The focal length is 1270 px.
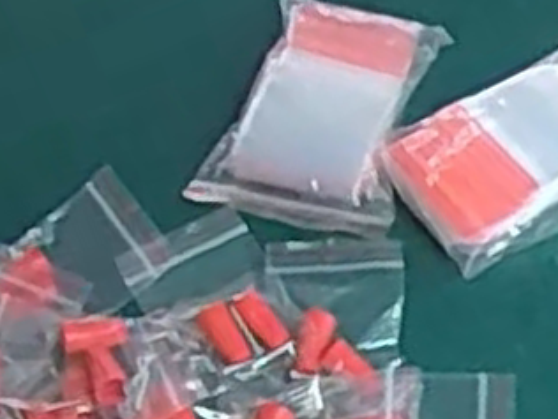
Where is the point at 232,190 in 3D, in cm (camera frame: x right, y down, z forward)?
(-1.8, -0.8, 49.1)

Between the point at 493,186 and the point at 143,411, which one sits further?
the point at 493,186

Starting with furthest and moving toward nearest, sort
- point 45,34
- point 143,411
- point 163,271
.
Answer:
point 45,34 → point 163,271 → point 143,411

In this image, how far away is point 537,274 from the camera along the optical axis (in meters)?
0.47

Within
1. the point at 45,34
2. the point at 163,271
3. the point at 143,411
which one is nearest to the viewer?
the point at 143,411

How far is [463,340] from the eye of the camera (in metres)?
0.45

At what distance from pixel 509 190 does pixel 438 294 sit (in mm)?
50

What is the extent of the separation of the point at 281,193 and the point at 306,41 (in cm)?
7.6

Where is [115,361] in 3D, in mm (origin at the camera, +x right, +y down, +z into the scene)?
(-56, 52, 432)

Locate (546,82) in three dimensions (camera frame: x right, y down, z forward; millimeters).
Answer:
(106, -51, 509)

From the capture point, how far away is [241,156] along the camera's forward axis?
19.64 inches

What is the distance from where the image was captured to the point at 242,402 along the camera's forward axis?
42.7 cm

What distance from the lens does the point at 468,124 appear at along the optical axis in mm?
489

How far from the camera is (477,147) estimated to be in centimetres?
48.3

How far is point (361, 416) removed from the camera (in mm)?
424

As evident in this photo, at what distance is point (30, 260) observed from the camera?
0.46 metres

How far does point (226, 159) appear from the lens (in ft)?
1.64

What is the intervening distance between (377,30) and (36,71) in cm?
29.0

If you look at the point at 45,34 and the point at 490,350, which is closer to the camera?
the point at 490,350

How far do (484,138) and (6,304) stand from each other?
0.19 m

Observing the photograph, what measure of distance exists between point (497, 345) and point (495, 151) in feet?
0.26

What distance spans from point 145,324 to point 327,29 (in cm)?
15.7

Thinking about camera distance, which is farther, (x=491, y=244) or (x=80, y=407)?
(x=491, y=244)
